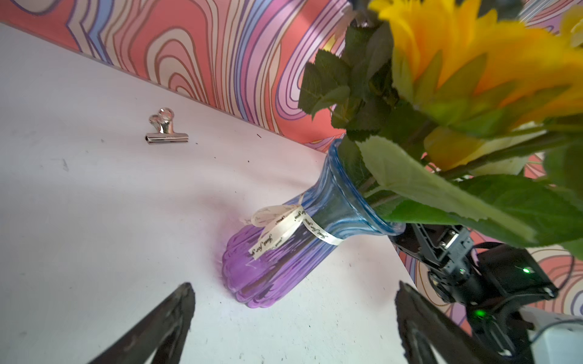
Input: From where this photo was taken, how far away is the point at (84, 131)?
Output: 26.8 centimetres
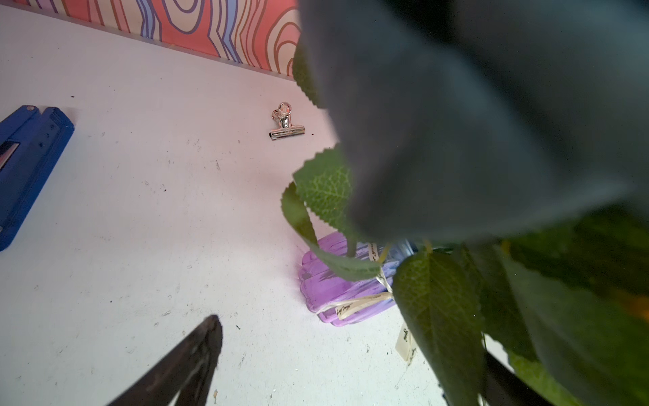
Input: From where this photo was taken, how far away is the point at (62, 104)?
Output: 29.3 centimetres
